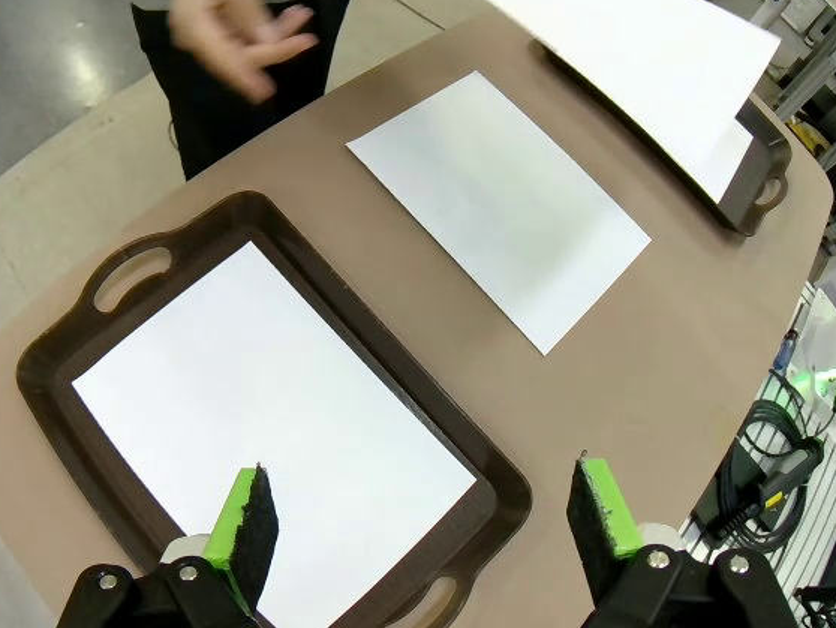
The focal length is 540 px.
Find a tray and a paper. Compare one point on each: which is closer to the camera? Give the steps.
Tray: pixel (457, 547), depth ≈ 42.8 cm
Paper: pixel (507, 203), depth ≈ 56.2 cm
Comparison: 42.8 < 56.2
Closer to the camera: tray
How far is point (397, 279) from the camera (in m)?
0.508
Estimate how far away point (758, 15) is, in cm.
150.7
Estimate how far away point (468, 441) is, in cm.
45.1
